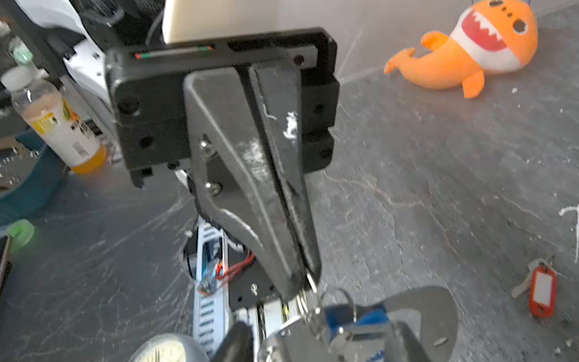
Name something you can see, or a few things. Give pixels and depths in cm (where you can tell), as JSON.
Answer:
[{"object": "red-tagged key", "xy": [542, 289], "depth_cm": 39.0}, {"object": "blue-tagged key", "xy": [353, 319]}]

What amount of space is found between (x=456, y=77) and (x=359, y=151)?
0.189m

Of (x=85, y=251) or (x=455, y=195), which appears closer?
(x=455, y=195)

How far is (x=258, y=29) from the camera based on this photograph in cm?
16.7

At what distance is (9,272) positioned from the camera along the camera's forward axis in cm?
65.0

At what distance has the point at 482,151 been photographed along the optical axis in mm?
508

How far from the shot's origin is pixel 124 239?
2.019 ft

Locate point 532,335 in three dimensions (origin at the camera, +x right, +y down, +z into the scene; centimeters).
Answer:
(23.4, 13.6, 37.5)

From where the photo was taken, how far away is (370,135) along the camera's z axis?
0.592 meters

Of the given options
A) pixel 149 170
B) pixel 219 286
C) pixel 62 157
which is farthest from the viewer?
pixel 62 157

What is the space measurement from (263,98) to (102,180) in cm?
66.1

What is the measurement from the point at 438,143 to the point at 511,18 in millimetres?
207

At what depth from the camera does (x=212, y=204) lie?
0.170 meters

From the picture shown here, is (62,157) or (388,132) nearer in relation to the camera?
(388,132)

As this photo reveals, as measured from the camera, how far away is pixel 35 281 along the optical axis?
0.621 m

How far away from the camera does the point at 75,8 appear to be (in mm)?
297

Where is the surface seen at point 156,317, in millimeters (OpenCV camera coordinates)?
(-161, 151, 519)

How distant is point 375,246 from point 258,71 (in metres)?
0.371
